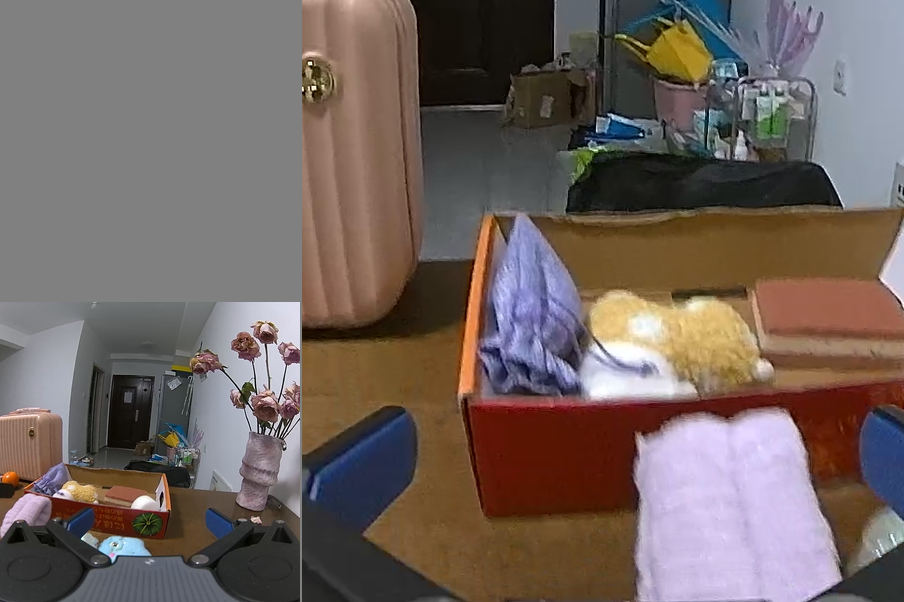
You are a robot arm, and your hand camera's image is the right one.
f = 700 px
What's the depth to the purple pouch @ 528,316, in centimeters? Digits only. 33.6
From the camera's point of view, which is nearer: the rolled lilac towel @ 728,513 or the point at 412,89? rolled lilac towel @ 728,513
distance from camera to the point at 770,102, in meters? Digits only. 1.827
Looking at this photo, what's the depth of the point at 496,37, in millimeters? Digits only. 4425
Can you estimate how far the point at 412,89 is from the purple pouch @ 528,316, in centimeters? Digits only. 22.5
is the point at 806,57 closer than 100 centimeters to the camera no
